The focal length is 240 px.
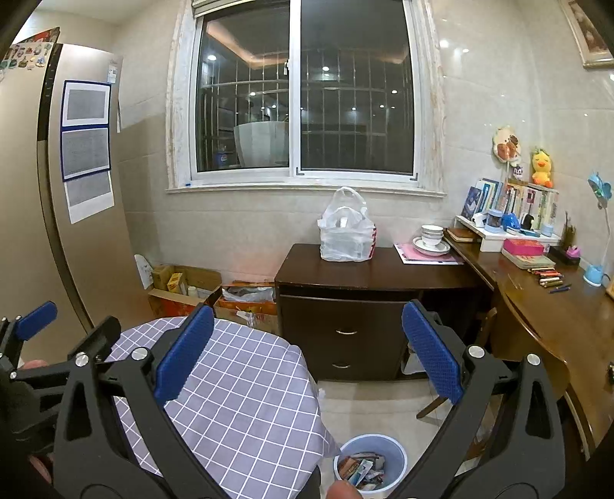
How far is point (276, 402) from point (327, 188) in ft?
3.216

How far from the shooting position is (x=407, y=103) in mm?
1053

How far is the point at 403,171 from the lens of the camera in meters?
1.184

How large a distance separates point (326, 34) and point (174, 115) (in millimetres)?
1008

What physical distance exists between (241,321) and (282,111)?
1185mm

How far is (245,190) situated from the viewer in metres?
1.238

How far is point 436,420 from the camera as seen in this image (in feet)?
2.489

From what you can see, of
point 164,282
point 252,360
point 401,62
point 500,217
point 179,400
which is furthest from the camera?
point 164,282

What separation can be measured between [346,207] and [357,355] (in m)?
0.661

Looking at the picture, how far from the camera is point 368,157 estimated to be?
1.193 metres

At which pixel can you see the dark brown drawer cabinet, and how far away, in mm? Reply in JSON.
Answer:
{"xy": [345, 329], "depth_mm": 921}

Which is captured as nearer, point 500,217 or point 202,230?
point 500,217

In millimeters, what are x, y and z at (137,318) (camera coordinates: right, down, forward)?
(-983, 468, 1044)

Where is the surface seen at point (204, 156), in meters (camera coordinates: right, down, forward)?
(-0.675, -0.523, 1.371)

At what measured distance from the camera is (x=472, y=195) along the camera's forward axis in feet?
3.316

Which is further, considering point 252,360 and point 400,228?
point 400,228

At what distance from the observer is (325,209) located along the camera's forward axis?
3.964 ft

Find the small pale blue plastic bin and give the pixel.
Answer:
[370, 461]

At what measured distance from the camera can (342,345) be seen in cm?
95.9
